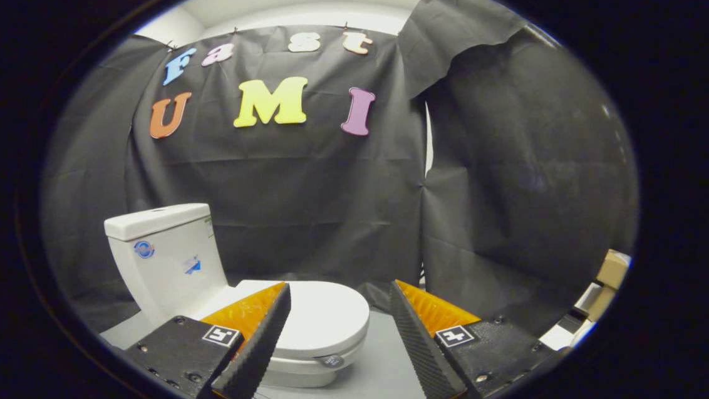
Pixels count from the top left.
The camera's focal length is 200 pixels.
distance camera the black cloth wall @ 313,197 111.7cm
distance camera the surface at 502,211 55.4cm
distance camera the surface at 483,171 63.6cm
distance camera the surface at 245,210 100.6cm
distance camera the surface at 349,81 99.1cm
